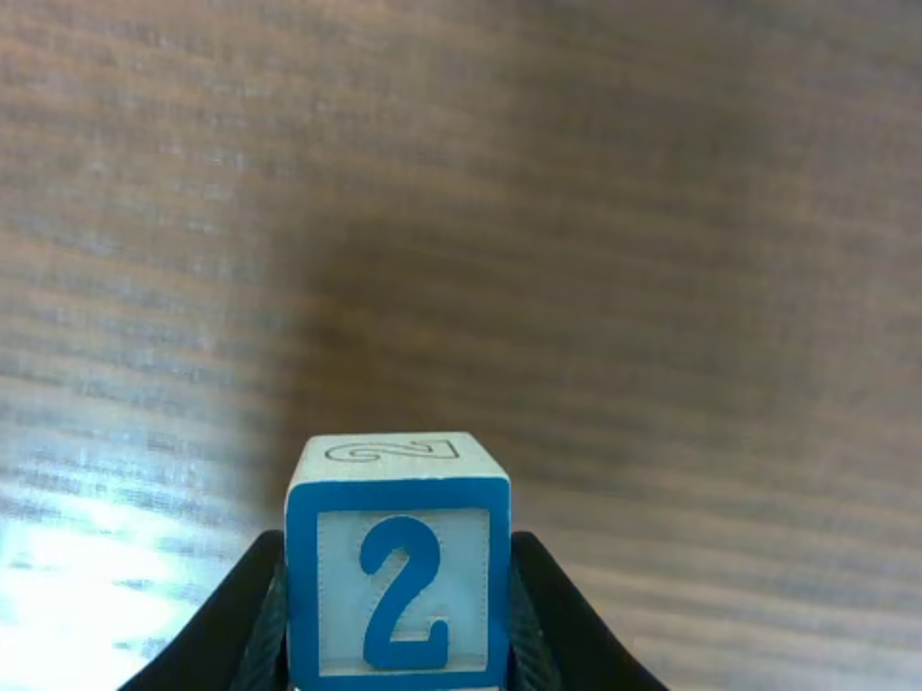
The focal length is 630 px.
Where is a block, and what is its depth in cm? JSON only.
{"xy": [398, 500], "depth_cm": 7.7}
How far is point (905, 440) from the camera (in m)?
0.121
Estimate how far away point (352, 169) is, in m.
0.107
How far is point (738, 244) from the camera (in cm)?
11.5
